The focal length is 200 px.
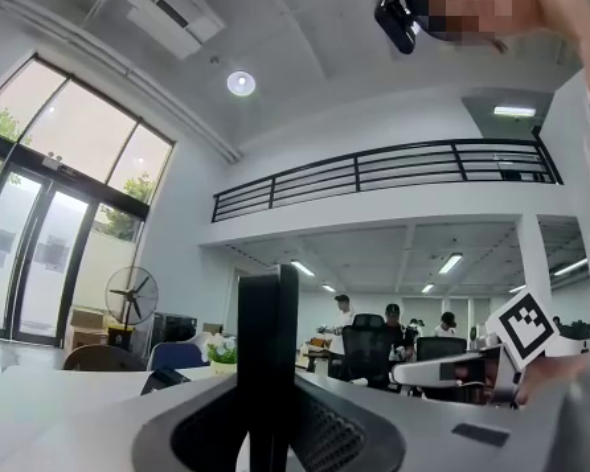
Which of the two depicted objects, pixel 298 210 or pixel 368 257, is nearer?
pixel 298 210

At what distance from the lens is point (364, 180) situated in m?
3.02

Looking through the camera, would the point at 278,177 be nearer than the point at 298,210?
No

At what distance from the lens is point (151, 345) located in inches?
84.39

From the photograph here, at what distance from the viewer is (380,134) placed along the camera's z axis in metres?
3.25

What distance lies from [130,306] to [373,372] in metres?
2.96

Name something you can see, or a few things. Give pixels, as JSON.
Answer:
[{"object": "handset", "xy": [269, 385]}]

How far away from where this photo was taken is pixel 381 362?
1.61 metres

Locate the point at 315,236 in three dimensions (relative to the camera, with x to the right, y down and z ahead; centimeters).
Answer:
(36.8, -0.4, 363.7)

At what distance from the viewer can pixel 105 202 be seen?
2.44 m

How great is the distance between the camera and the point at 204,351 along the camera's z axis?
647mm

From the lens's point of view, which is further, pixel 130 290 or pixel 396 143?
pixel 396 143

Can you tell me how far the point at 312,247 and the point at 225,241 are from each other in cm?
173.9

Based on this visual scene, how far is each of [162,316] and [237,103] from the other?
4.74 m

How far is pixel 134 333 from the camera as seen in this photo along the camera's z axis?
2198 mm

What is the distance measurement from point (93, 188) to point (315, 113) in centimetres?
434.5

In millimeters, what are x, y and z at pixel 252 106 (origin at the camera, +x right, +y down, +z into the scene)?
(-899, -3062, 4338)

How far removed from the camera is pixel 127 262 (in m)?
2.69
